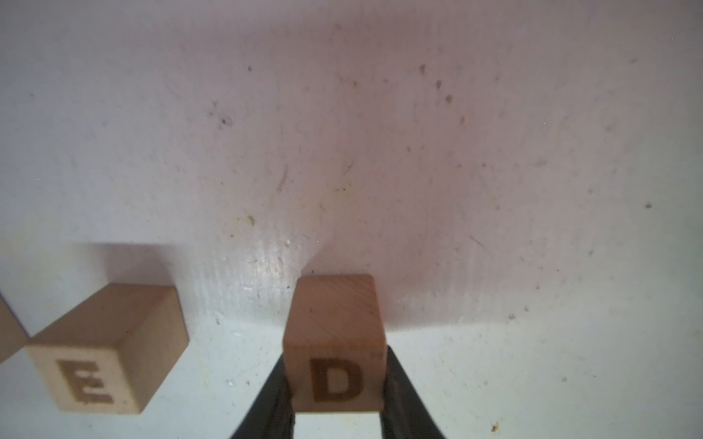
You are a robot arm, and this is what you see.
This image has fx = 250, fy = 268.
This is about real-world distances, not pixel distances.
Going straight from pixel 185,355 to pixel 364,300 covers 95 millimeters.
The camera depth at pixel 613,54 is 69 millimeters.
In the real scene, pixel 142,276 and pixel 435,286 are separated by 120 millimeters, point to point.
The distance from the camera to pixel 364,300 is 85 millimeters.
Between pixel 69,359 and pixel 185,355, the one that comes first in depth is pixel 69,359.
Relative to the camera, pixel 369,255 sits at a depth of 94 millimeters.
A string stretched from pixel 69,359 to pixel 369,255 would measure 103 millimeters.
